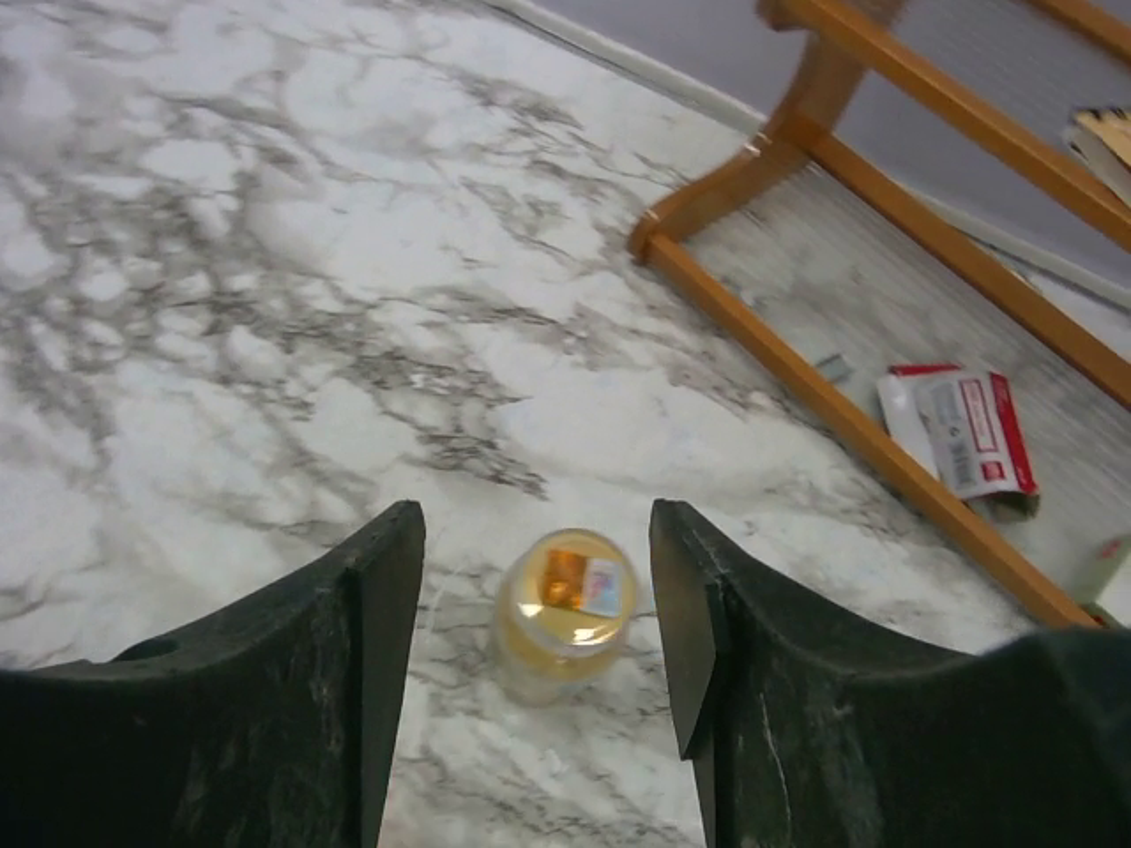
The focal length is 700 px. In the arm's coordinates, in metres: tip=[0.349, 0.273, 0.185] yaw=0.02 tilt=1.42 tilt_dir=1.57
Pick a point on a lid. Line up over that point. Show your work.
Lid: pixel (575, 582)
Spot straight below the gripper: (508, 626)
Offset right in the image ~ 0.020 m
Offset up in the image ~ 0.010 m
Image right, in the arm's axes = (cos(yaw), sin(yaw)) = (cos(0.02), sin(0.02)) = (1.000, 0.020)
Image up, in the arm's axes = (-sin(yaw), cos(yaw)) = (-0.020, 1.000)
Move = offset right * image right + offset up * image up = 0.020 * (1.000, 0.020) + 0.010 * (-0.020, 1.000) = (0.020, 0.010) m
Goal = tip + move = (0.349, 0.273) + (0.020, 0.010) = (0.369, 0.283) m
Distance to move = sqrt(0.020**2 + 0.010**2) = 0.022 m
Lined up before the move (within 0.02 m)? 0.022 >= 0.02, so no
